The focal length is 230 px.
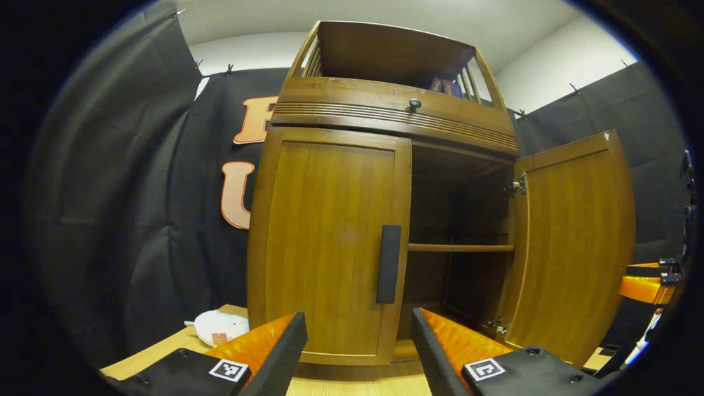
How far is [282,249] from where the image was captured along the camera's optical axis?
0.355 m

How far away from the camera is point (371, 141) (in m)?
0.403

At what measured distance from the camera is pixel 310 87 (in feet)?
1.417

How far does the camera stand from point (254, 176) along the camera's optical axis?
85.1cm

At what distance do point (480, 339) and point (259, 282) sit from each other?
0.358 meters

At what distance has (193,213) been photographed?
0.821m

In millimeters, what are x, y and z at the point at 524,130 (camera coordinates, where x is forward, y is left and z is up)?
(1067, -1094, 517)

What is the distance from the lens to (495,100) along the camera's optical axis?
1.568ft

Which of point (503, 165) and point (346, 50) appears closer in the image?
point (503, 165)

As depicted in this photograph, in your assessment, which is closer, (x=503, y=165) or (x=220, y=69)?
(x=503, y=165)

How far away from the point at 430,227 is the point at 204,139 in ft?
3.561

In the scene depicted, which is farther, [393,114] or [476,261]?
[476,261]

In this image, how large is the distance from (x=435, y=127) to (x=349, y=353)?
0.543 metres

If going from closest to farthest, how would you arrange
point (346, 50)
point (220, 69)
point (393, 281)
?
1. point (393, 281)
2. point (346, 50)
3. point (220, 69)

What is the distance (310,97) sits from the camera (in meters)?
0.423

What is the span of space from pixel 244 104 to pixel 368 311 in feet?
3.587

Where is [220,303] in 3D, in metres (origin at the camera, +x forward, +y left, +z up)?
(0.827, 0.639, -0.561)

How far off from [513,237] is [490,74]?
55.1cm

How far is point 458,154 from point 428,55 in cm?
57.0

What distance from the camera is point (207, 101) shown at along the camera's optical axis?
88.8cm

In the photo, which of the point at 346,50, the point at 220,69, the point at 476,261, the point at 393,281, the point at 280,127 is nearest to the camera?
the point at 393,281

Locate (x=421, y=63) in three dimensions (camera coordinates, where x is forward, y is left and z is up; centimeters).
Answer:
(71.2, -27.0, 61.5)

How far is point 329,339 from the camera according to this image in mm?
335
